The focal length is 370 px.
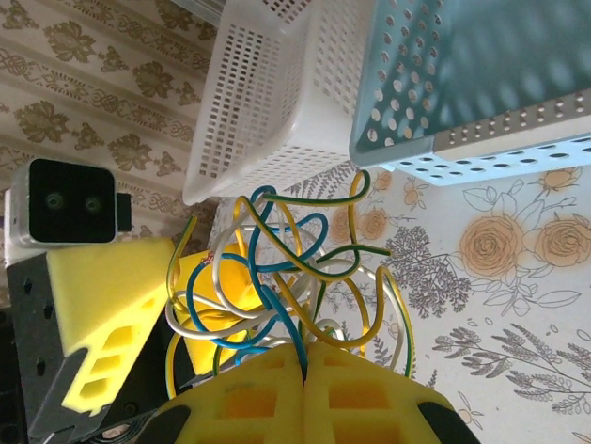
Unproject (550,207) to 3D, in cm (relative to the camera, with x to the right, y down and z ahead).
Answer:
(14.5, -0.8, 20.6)

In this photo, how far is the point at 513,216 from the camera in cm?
22.2

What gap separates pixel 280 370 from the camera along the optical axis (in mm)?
77

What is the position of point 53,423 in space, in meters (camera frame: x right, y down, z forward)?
(-0.077, 0.064, 0.116)

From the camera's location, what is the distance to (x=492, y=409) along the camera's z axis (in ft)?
0.663

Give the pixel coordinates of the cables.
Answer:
[279,304]

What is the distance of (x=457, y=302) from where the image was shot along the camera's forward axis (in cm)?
23.7

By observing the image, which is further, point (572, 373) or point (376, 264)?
point (376, 264)

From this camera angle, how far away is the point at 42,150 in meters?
0.581

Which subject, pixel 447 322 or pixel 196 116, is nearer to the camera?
pixel 447 322

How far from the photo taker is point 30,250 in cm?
17.2

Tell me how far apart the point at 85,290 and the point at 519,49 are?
28.7 centimetres

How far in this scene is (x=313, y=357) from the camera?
8.2cm

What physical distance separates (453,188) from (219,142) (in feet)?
1.064

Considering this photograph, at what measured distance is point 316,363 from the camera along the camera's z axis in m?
0.079

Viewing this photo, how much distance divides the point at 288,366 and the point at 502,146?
0.138 metres

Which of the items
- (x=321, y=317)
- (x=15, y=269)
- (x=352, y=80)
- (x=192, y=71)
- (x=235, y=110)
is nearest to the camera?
(x=15, y=269)

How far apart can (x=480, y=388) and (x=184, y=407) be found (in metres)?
0.206
